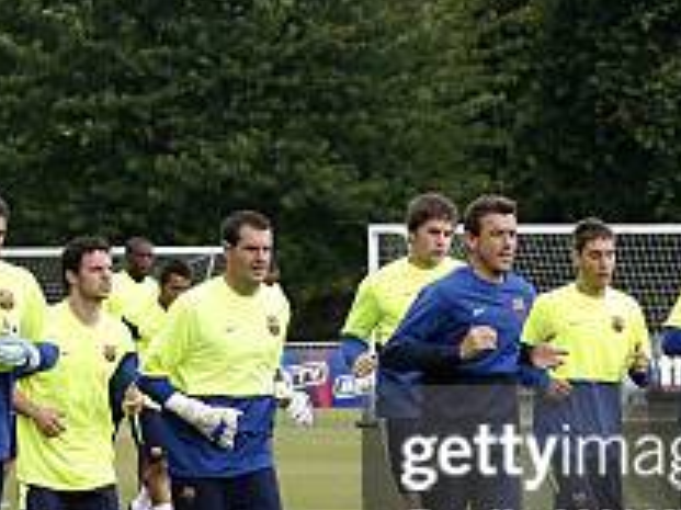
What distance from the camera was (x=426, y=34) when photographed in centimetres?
6872

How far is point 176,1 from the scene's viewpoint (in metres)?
68.7

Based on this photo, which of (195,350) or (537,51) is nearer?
(195,350)

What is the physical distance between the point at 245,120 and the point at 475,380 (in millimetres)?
51463

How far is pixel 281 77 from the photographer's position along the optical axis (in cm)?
6770

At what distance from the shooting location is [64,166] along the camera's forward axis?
227 ft

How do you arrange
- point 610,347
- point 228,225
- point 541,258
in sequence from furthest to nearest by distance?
point 541,258
point 610,347
point 228,225

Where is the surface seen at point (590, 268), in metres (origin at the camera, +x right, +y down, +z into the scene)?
(1.34, 0.07, 18.68)

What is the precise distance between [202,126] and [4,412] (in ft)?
170

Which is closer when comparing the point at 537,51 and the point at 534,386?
the point at 534,386

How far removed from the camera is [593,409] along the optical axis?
1874cm

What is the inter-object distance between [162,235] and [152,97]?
2786 mm

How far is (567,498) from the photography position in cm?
1817

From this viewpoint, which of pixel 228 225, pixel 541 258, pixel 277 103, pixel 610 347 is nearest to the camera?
pixel 228 225

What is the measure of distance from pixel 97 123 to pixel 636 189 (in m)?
10.6

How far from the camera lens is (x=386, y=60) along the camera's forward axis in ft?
225

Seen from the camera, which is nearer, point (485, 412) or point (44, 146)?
point (485, 412)

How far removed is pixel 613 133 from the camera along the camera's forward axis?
6754 centimetres

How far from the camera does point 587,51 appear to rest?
67.6 meters

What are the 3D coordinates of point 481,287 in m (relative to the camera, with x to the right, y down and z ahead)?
(0.65, 0.15, 15.95)

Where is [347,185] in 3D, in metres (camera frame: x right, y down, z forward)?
(0.12, -1.33, 66.60)

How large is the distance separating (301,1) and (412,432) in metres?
52.6

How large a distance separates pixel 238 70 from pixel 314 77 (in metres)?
1.71
